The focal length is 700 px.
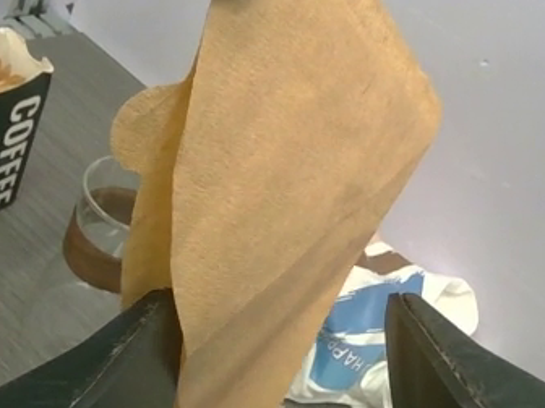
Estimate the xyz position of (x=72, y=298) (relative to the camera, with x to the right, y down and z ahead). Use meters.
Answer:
(-0.148, 0.071, 0.524)

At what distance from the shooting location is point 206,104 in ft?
0.383

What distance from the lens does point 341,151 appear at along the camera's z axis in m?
0.152

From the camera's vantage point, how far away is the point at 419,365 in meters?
0.107

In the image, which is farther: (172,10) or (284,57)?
(172,10)

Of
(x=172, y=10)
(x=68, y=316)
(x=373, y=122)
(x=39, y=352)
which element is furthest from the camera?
(x=172, y=10)

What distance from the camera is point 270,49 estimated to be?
12.3 cm

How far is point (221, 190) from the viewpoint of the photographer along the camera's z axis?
128mm

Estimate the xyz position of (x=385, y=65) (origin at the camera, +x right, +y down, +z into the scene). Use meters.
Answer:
(0.025, -0.031, 0.155)

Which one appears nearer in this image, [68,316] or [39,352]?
[39,352]

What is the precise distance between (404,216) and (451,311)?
0.104 m

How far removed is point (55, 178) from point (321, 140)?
20.14 inches

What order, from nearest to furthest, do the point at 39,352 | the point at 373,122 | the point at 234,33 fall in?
the point at 234,33
the point at 373,122
the point at 39,352

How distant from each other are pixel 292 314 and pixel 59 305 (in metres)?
0.384

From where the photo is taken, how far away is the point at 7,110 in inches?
18.78

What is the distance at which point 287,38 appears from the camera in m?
0.125

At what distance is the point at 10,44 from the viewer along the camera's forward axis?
50.9cm

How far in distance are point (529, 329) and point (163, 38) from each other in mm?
494

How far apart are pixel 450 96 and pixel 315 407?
300 mm

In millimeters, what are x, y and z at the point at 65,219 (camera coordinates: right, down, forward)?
(-170, 13, 585)

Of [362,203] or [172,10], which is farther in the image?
[172,10]

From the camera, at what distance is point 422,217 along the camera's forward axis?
68.3 cm

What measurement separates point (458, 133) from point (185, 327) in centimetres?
54.4
